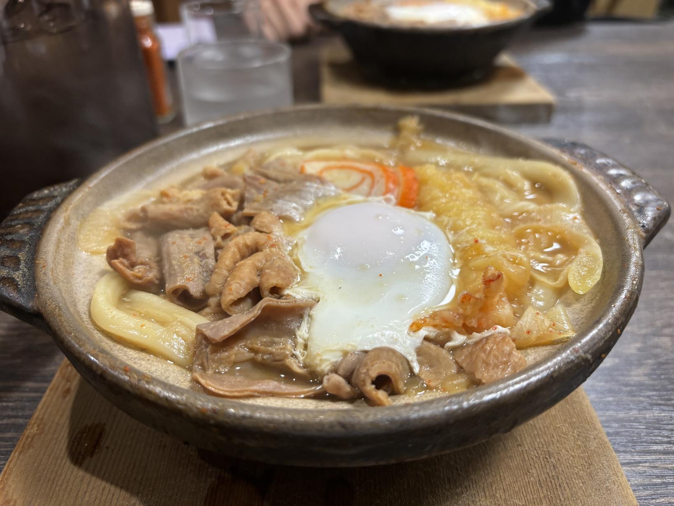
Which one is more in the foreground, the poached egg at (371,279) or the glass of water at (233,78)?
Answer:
The poached egg
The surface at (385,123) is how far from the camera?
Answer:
11.9 in
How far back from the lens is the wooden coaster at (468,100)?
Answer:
16.2 in
